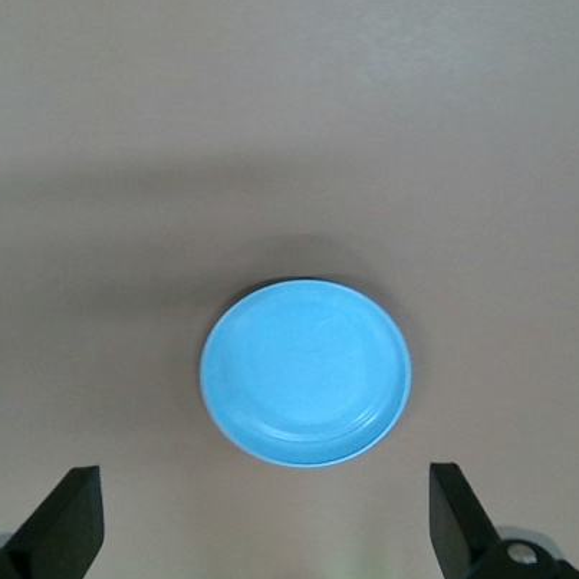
Operator: How far away does the blue plate at [306, 364] sit from the point where this was shot?
Robot: around 54.6 cm
Operator: Determine the left-right offset of the blue plate at [306, 364] from the fingertips.
Robot: 1.9 cm to the right
